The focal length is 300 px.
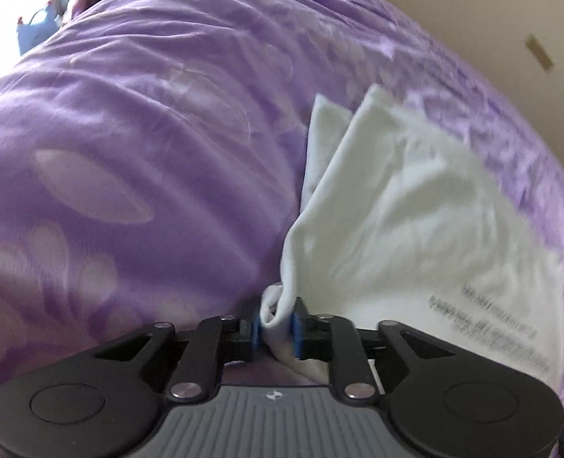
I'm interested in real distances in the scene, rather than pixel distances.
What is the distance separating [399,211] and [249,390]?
0.193 metres

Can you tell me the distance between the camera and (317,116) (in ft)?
0.755

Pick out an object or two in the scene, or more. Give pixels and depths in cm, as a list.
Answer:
- purple bedspread [133, 148]: 13.5 cm
- white garment [411, 215]: 22.3 cm

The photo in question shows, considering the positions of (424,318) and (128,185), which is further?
(424,318)

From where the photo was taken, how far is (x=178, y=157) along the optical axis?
0.509ft

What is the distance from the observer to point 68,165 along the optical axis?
10.8 centimetres

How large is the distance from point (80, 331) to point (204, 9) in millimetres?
287

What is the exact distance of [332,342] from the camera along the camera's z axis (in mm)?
85

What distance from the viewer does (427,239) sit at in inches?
8.58

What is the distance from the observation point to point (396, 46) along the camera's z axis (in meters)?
0.402

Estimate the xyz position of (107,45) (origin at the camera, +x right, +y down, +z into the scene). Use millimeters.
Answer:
(-131, -141, 162)

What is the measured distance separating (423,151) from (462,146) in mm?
109

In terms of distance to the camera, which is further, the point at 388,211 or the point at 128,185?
the point at 388,211

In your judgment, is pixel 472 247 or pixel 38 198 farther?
pixel 472 247

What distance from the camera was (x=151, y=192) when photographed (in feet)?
0.444

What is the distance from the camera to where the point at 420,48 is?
504 millimetres

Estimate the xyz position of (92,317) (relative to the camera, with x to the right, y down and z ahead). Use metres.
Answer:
(-0.075, 0.035, 0.096)

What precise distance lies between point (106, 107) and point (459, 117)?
0.518 m
